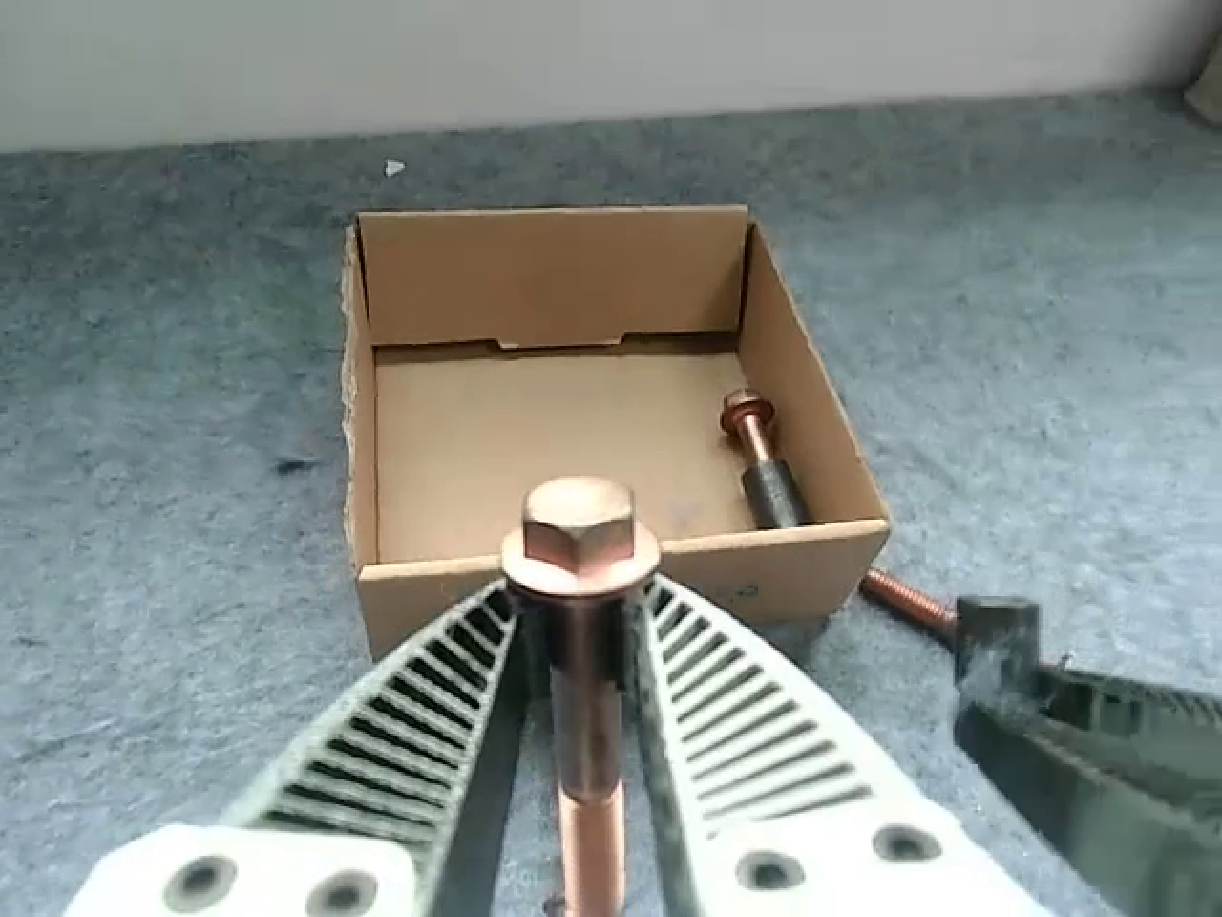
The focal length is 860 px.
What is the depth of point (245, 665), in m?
0.259
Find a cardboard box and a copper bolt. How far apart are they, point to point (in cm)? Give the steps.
Cardboard box: pixel (527, 348), depth ≈ 34.9 cm
Copper bolt: pixel (749, 411), depth ≈ 32.0 cm
Offset across the image ≈ 8.9 cm
Depth offset = 34.9 − 32.0 = 2.9 cm
Distance = √(offset across the image² + depth offset²) = √(8.9² + 2.9²) = 9.4 cm
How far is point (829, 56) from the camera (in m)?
0.473
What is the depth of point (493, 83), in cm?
43.4
